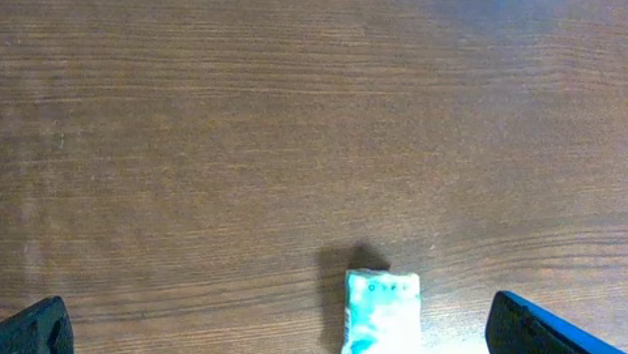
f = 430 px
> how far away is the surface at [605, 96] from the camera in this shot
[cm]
42.7
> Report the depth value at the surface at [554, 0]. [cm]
42.3
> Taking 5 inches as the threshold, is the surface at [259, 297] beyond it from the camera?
yes
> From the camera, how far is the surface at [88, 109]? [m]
0.307
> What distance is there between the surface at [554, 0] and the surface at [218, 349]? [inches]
17.4
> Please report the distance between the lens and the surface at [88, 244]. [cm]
29.9
